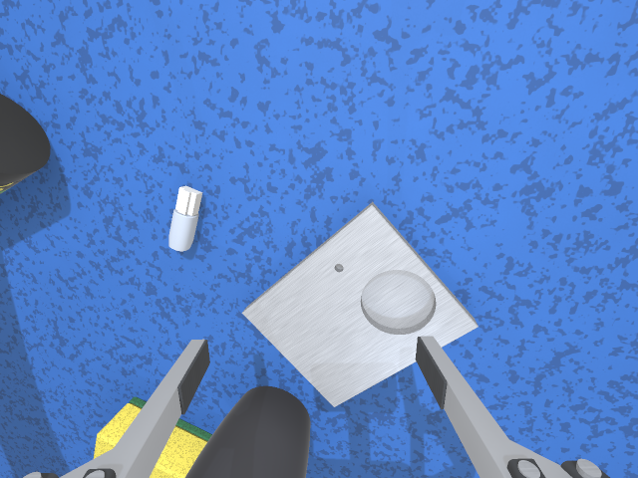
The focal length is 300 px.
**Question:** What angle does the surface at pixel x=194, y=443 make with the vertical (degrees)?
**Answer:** 1 degree

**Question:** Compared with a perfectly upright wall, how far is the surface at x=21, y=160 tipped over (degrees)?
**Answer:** 0 degrees

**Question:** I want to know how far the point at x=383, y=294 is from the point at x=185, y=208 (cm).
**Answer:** 13.2 cm

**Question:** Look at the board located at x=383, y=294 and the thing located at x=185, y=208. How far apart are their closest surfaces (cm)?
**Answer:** 5.5 cm

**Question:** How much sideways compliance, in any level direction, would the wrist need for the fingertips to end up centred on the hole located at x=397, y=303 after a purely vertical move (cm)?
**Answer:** 3.9 cm

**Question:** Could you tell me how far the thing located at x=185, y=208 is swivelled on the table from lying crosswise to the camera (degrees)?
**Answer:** 70 degrees

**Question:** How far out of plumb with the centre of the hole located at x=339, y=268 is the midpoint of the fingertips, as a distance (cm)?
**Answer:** 1.8 cm

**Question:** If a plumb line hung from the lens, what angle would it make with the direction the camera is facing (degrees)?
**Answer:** 21 degrees

